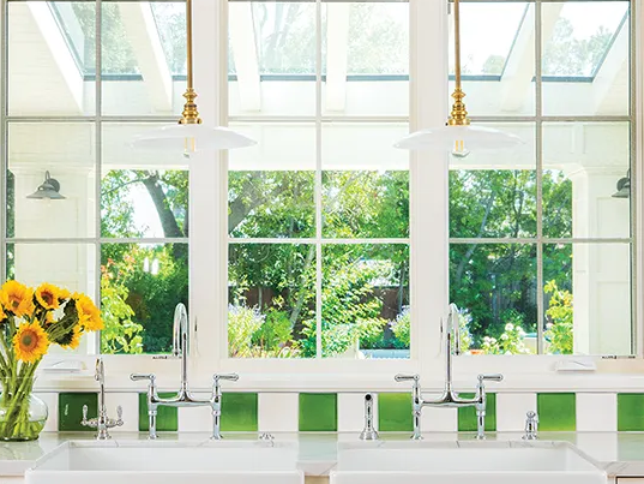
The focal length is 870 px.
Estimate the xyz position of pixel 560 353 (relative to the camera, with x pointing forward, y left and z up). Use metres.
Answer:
(2.75, -0.75, -0.35)

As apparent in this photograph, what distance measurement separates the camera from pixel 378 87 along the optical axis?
279 cm

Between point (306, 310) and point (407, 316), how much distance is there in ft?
1.05

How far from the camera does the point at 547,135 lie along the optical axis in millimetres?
2772

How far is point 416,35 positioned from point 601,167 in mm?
720

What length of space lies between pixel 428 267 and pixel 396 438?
1.79ft

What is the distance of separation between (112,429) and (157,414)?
0.15 meters

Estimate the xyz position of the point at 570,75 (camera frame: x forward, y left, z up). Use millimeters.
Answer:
(2787, -790, 531)

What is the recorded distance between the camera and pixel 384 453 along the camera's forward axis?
7.80 ft

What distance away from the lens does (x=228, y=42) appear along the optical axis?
2.78 meters

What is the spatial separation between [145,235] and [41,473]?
0.93 meters

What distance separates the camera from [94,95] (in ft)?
9.18

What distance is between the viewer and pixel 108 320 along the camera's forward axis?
277 cm

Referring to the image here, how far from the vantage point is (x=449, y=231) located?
2.76 metres

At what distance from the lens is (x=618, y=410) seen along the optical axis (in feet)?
8.50

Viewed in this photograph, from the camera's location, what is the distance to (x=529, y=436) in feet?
8.01

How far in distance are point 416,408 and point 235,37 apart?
1286 mm

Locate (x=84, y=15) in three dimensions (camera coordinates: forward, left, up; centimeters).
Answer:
(281, 76, 72)
